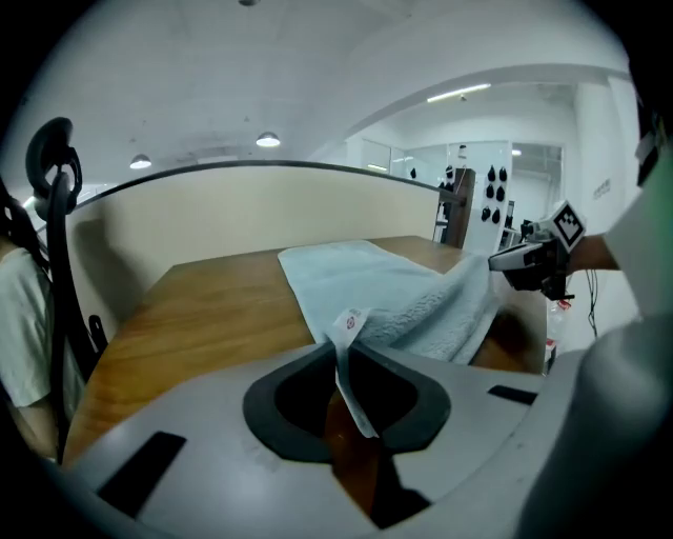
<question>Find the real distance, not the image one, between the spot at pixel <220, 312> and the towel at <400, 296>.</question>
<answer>Roughly 29 cm</answer>
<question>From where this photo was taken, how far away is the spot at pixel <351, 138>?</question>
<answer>Roughly 277 cm</answer>
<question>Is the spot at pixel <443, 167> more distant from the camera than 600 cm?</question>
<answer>No</answer>
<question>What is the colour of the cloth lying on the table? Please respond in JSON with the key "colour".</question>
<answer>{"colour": "light blue"}</answer>
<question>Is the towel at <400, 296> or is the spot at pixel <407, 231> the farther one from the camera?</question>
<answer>The spot at pixel <407, 231></answer>
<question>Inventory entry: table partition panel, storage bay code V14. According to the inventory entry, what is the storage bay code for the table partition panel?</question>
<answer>The storage bay code for the table partition panel is V14.</answer>
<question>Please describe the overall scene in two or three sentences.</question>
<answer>A gripper in the foreground holds the corner of a soft cloth that is spread over a wooden table, while a second gripper device on the right holds another part of it. A low partition stands behind the table, and a person is partly visible at the left edge. The room beyond has ceiling lights and a wall on which dark items are hung.</answer>
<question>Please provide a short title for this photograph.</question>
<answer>Gripper Handling Cloth on a Table</answer>
